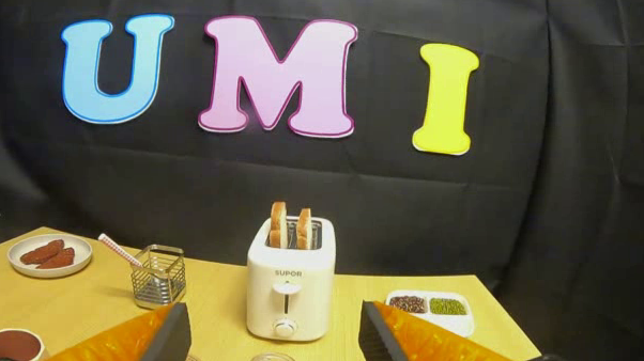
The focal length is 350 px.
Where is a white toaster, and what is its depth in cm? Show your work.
Position in the image: (287, 270)
Opposite edges: (248, 278), (333, 278)
Size in the image = 333 - 248 = 85 px
True size ≈ 11.4 cm
Distance from the camera = focal length * true size / size in the image = 350 * 11.4 / 85 = 46.9 cm
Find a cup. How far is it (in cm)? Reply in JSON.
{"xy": [16, 345], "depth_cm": 26.6}
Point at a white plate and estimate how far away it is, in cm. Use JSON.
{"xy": [40, 240], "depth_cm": 69.8}
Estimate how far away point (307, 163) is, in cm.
79.0
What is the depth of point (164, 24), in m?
0.768
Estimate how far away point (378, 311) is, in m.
0.128
